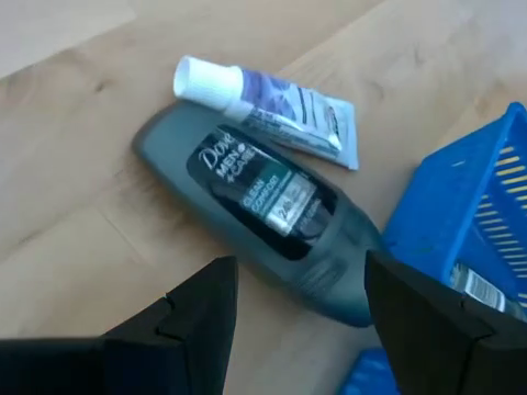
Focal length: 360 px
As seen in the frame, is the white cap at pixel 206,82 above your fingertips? Yes
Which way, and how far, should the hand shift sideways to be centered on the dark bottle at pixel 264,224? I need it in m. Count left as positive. 0.011
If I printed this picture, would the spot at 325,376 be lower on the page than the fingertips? Yes
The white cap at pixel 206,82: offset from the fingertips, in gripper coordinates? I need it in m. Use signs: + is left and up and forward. [0.032, 0.052, 0.040]
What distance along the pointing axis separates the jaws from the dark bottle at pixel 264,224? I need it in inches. 0.5
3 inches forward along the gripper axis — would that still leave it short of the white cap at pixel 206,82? No
